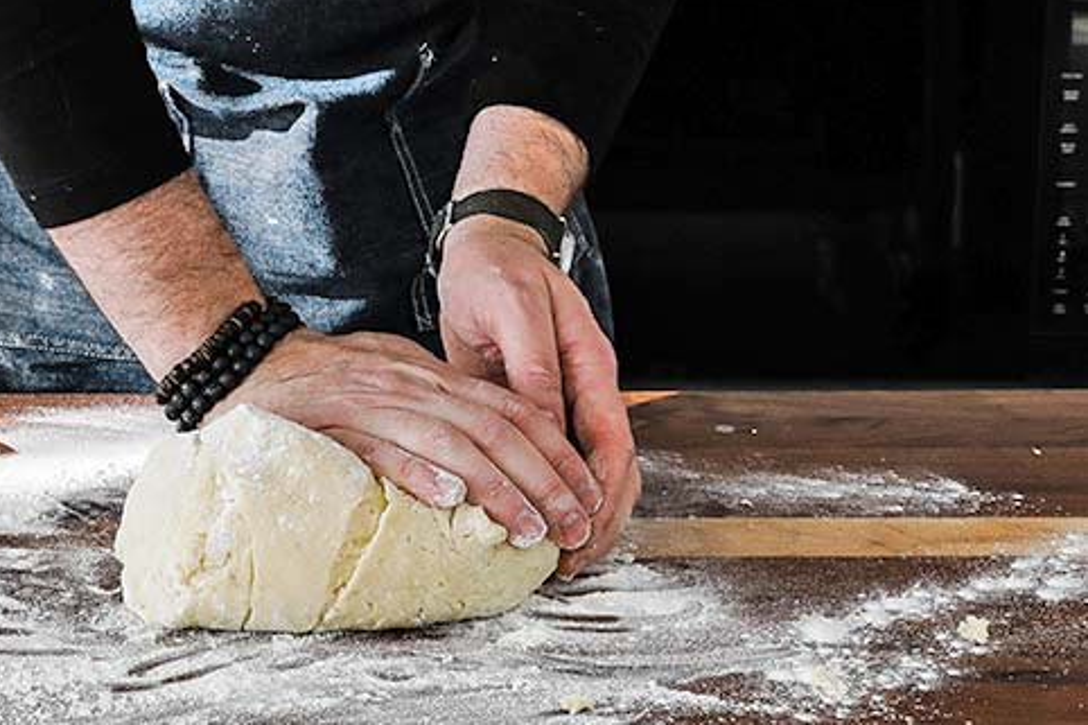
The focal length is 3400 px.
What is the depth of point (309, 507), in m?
1.492
